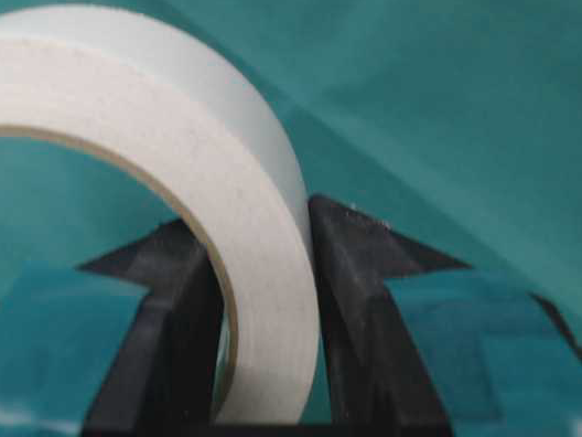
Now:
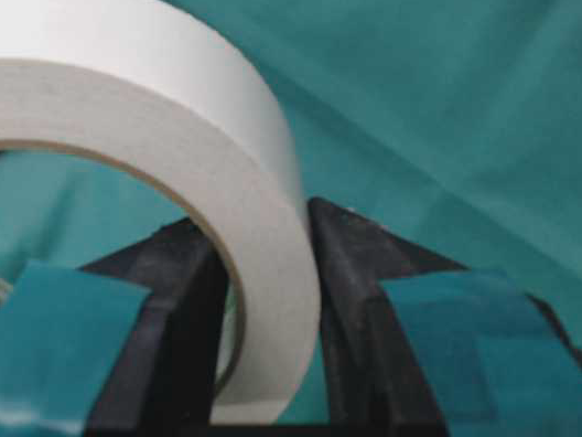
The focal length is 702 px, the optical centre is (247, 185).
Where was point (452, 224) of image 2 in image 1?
[300, 139]
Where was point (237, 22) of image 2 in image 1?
out of view
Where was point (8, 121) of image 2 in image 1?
moved
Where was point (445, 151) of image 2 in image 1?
[298, 64]
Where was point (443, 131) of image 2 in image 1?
[297, 43]
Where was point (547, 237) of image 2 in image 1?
[391, 156]
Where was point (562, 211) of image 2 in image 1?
[408, 131]
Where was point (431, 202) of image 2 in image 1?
[281, 116]
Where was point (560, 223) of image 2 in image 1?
[405, 143]
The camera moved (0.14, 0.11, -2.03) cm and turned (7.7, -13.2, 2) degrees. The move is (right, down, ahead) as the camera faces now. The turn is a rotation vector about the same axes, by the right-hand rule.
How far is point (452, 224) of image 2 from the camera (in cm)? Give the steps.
In image 1: (300, 139)
Lens distortion: small
Corrected for the turn = (300, 139) rotated by (-7.7, 13.2, -2) degrees = (469, 229)
Shift in x = 469 − 452 = 17 px
Pixels from centre = 469 − 247 = 222 px
Depth = (focal length × move right − pixels from centre × move ahead) ÷ shift = (702 × 0.14 − 222 × (-2.03)) ÷ 17 = (98.28 − (-450.66)) ÷ 17 = 548.94 ÷ 17 = 32.3 cm
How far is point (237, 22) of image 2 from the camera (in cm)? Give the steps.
In image 1: out of view, so can't triangulate
Depth ≈ 41.0 cm
